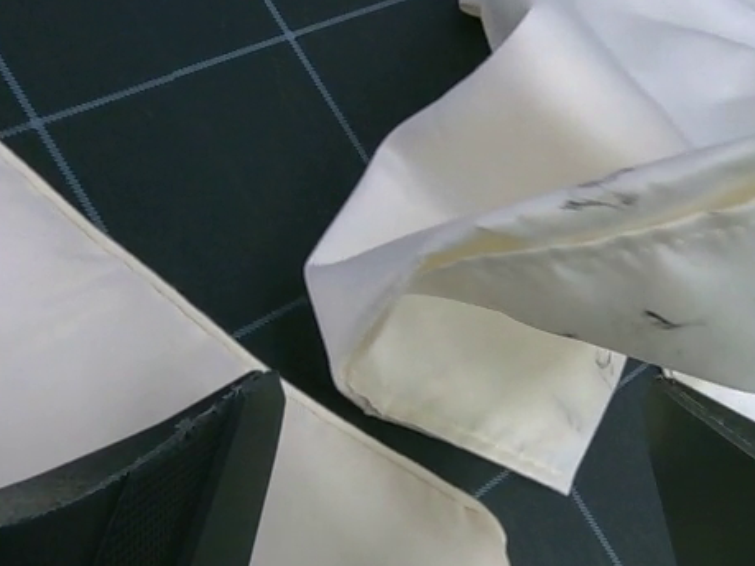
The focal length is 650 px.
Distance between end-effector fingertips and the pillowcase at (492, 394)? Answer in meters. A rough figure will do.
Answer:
roughly 0.12 metres
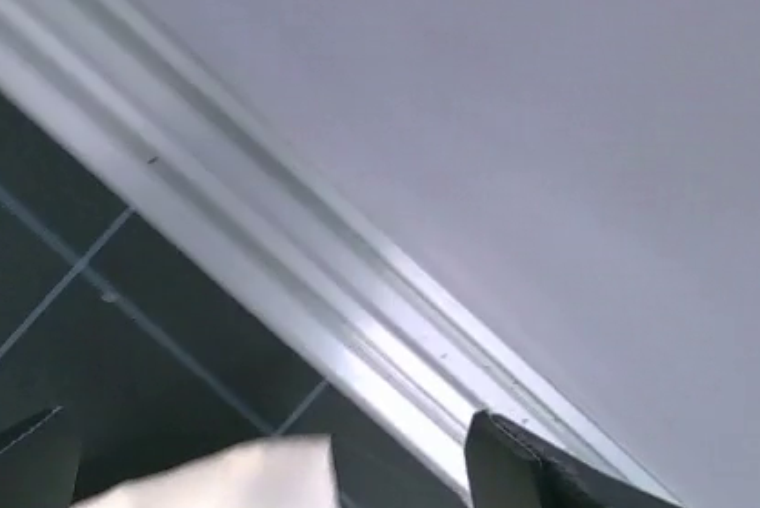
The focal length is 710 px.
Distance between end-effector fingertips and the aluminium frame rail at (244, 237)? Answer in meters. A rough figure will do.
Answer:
roughly 0.17 metres
